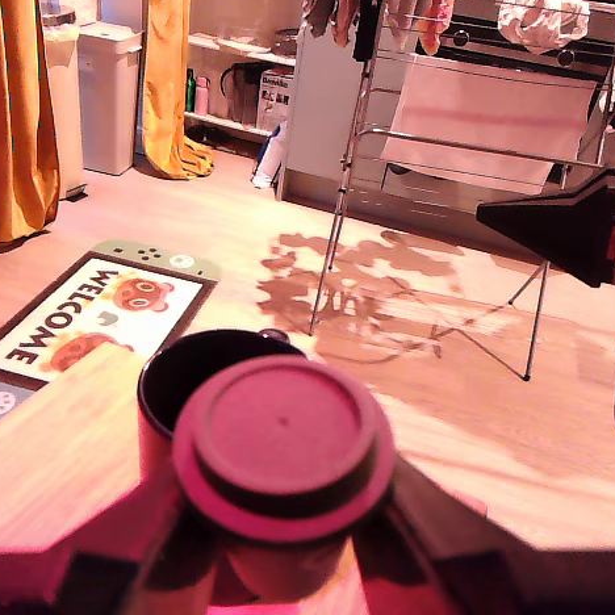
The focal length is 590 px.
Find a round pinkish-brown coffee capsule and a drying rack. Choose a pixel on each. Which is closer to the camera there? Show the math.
Round pinkish-brown coffee capsule: at (281, 444), depth ≈ 8.7 cm
Drying rack: at (464, 145), depth ≈ 155.9 cm
Comparison: 8.7 < 155.9
Answer: round pinkish-brown coffee capsule
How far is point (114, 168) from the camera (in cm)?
257.1
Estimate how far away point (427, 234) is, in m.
2.41
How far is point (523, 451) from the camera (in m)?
1.44
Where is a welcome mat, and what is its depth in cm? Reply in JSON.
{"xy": [76, 329], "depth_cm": 163.4}
